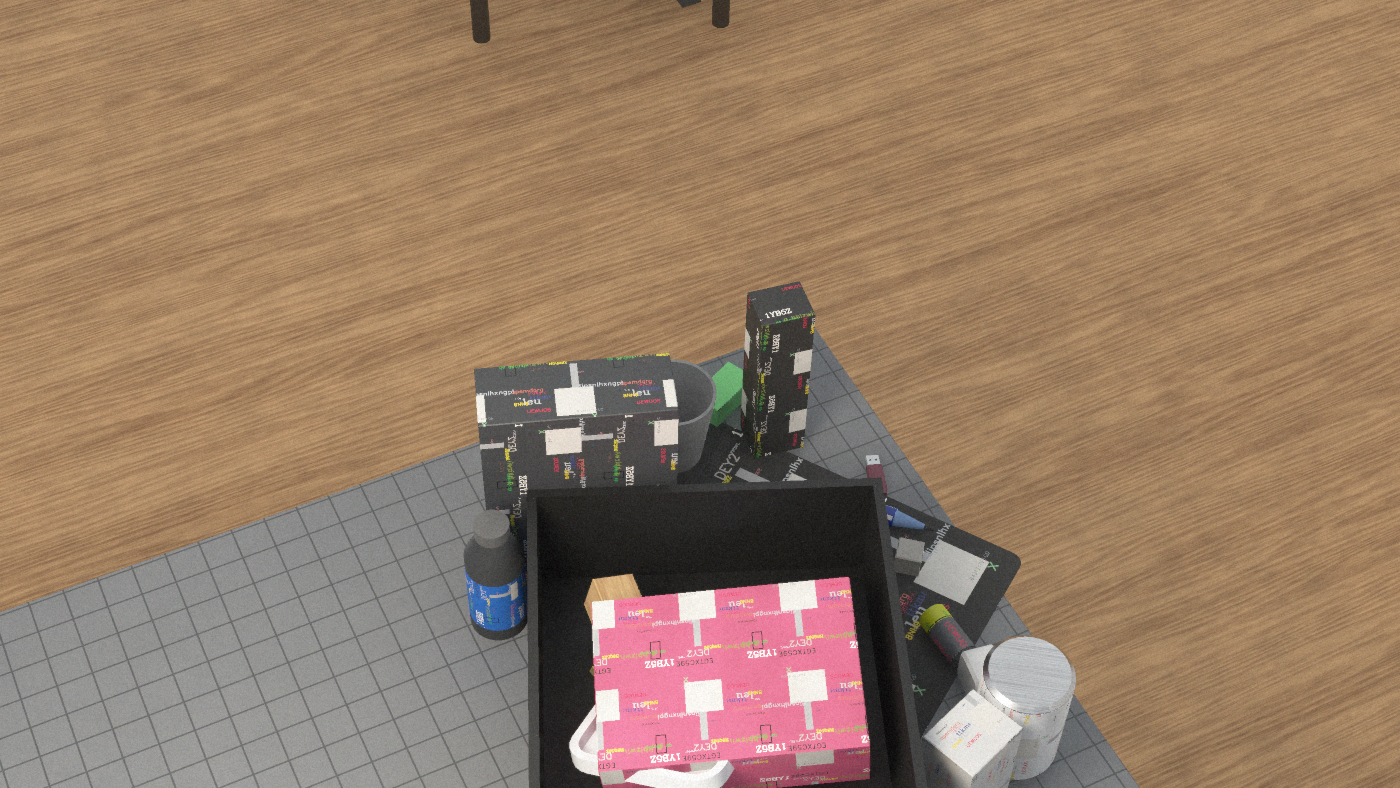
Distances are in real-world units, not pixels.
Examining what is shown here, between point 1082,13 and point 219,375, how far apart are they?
149.6cm

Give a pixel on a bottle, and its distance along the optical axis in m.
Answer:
(495, 578), 1.733 m

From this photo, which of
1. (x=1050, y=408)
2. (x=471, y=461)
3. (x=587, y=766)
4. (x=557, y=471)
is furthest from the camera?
(x=1050, y=408)

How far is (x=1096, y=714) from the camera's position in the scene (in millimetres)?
2514

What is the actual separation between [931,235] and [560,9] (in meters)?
0.749

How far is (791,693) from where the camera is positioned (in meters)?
1.633

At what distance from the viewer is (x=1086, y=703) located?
2.524 meters

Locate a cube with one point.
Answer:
[909, 556]

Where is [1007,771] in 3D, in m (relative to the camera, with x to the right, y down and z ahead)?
(0.247, 0.303, 1.681)

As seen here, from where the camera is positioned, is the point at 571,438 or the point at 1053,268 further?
the point at 1053,268

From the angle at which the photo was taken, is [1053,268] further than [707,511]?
Yes

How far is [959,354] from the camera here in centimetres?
288.7

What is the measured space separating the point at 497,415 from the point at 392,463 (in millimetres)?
1075

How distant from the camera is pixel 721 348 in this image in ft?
9.468

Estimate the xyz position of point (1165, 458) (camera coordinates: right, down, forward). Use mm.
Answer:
(617, 85, 2774)

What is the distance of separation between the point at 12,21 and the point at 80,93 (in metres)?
0.218

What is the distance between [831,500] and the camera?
178.0 centimetres

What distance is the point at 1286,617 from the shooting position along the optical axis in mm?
2612

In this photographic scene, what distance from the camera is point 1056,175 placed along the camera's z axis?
3125 millimetres
